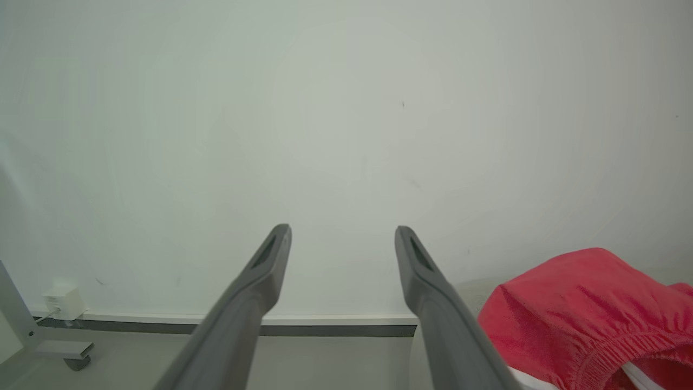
Judging by eye, the spot at pixel <599, 300> is 194 millimetres from the camera.
The estimated distance from the spot at pixel <549, 335> to the spot at pixel <60, 49> is 992 millimetres.
Seen from the camera, the spot at pixel <368, 85> lies at a depth of 521 millimetres.
